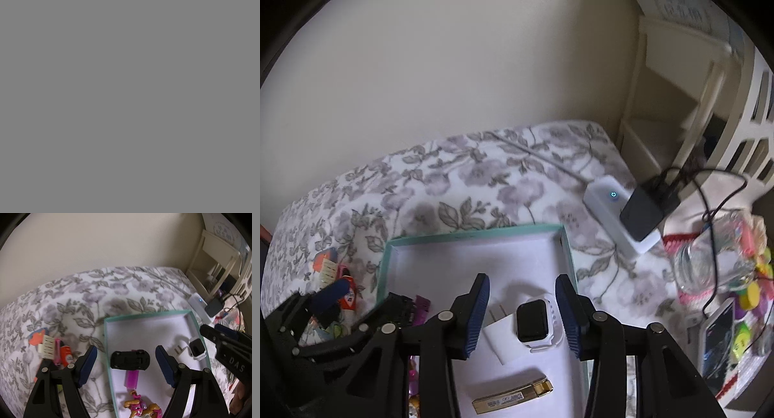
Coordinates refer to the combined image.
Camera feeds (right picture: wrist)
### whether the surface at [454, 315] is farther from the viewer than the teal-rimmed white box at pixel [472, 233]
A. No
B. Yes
A

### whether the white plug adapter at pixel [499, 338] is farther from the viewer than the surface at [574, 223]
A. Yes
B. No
B

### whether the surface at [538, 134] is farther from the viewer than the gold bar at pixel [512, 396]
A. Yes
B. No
A

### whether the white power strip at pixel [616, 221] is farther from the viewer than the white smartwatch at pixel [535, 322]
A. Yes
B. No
A

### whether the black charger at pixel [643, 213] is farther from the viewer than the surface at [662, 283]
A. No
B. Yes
A

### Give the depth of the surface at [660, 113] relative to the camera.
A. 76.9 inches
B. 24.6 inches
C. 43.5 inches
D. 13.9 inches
D

